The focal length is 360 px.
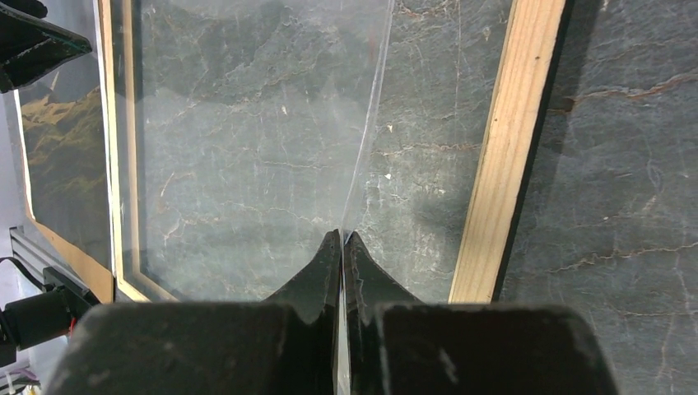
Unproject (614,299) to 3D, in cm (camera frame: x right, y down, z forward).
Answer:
(10.0, 3.8, 13.2)

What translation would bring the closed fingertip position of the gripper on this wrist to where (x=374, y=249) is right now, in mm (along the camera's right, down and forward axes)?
(16, 11, 42)

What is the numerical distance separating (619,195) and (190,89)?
270 millimetres

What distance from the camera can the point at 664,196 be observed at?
0.120 metres

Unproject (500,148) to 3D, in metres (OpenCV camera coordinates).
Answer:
(0.061, -0.020, 0.140)

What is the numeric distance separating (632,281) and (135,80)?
37.1 centimetres

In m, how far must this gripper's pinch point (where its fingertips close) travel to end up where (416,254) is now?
0.047

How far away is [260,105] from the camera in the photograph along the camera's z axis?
0.226m

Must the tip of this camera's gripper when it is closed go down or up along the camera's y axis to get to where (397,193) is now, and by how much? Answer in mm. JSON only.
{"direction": "up", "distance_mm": 19}

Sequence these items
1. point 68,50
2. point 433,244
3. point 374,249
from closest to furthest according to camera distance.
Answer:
1. point 433,244
2. point 374,249
3. point 68,50

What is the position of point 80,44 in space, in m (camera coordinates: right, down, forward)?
(-0.245, -0.141, 0.324)

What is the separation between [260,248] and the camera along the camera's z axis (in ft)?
0.807

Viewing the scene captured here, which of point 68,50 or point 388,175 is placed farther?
point 68,50

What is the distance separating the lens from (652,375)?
0.424 ft

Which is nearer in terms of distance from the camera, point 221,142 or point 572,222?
point 572,222

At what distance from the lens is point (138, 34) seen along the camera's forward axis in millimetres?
299

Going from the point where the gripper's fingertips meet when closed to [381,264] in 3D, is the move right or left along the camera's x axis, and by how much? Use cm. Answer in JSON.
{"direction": "right", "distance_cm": 2.0}

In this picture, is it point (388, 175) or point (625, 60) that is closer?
point (625, 60)

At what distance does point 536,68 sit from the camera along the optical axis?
0.128 metres

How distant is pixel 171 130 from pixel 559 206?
0.279 metres

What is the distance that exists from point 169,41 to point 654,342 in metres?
0.338

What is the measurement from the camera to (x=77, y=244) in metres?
0.447

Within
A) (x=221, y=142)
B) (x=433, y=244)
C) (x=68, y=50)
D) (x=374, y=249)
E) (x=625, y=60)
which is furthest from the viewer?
(x=68, y=50)

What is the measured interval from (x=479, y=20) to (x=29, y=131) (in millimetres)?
612

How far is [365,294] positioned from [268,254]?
0.563ft

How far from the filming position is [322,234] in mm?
211

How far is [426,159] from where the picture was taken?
16.7 cm
